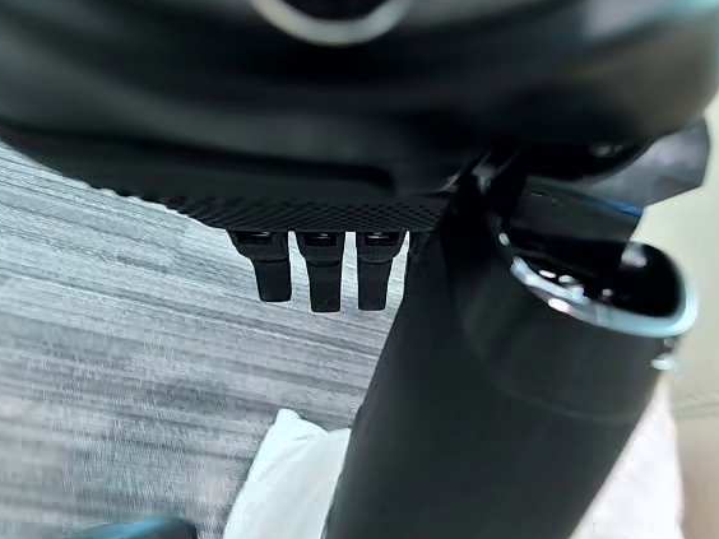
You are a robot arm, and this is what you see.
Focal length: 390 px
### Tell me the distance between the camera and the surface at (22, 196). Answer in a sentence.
The camera is separated from the surface at (22, 196) by 0.533 meters.

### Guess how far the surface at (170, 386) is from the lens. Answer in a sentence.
Seen from the camera, the surface at (170, 386) lies at a depth of 0.495 meters.

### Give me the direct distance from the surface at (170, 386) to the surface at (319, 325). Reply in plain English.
Straight-line distance, the surface at (170, 386) to the surface at (319, 325): 0.206 meters.

